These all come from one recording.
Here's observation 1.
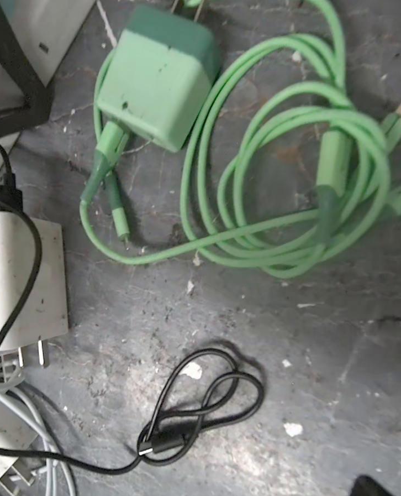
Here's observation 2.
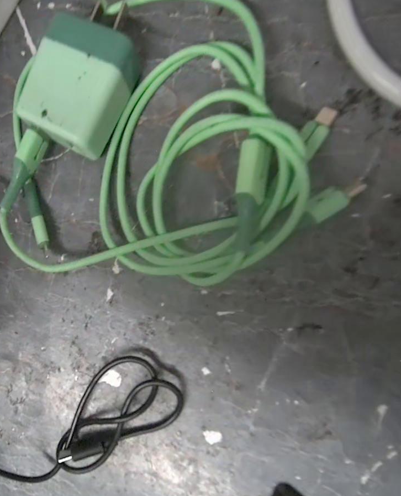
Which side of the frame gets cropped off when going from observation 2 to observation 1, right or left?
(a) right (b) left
(a)
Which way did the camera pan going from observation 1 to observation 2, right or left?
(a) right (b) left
(a)
